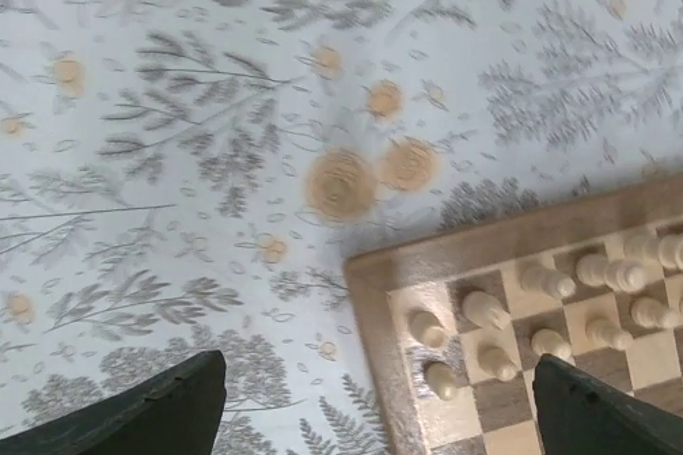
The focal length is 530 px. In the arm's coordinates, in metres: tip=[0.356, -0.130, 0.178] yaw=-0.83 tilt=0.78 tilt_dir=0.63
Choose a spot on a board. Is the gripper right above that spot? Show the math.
Board: at (394, 359)
Going straight down, the gripper lands at: (349, 306)
Offset right in the picture ≈ 0.025 m
Offset up in the picture ≈ -0.028 m
Picture right, in the arm's axes = (cos(yaw), sin(yaw)) = (cos(-0.83), sin(-0.83)) = (0.675, -0.738)
Picture up, in the arm's axes = (-sin(yaw), cos(yaw)) = (0.738, 0.675)
Move = offset right × picture right + offset up × picture up = 0.025 × (0.675, -0.738) + (-0.028) × (0.738, 0.675) = (-0.004, -0.037) m
New position = tip + move = (0.356, -0.130) + (-0.004, -0.037) = (0.352, -0.167) m
Length of the move = √((-0.004)² + (-0.037)²) = 0.037 m
Lined up (within 0.02 m)? 0.037 ≥ 0.02, so no
